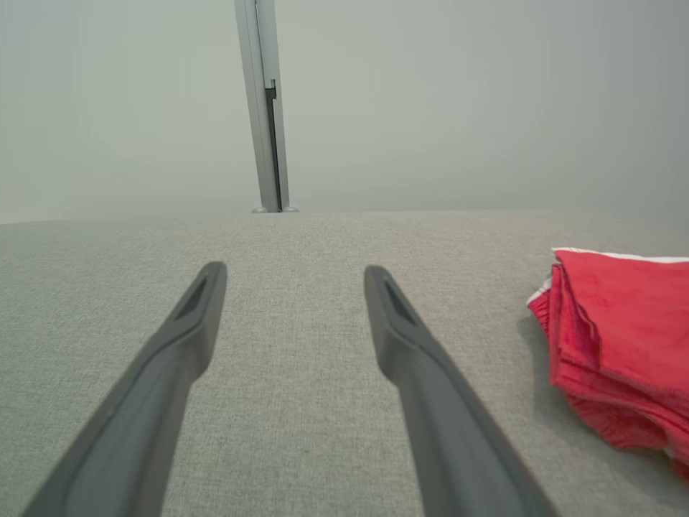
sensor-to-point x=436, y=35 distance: 622 millimeters.
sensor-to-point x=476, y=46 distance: 631 millimeters.
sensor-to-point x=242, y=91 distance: 663 millimeters.
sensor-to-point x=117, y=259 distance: 368 millimeters.
